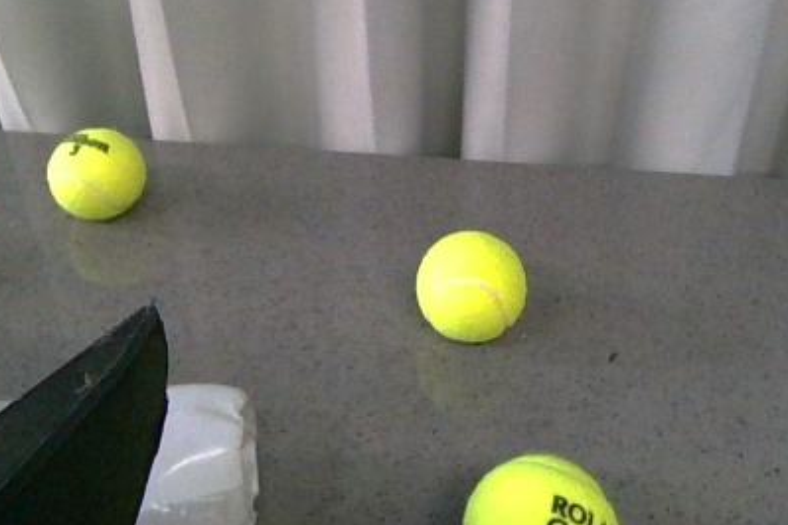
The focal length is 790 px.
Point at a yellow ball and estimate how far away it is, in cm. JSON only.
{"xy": [97, 172], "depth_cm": 57.2}
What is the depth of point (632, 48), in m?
0.654
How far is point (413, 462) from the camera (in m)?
0.412
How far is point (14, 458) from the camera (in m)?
0.071
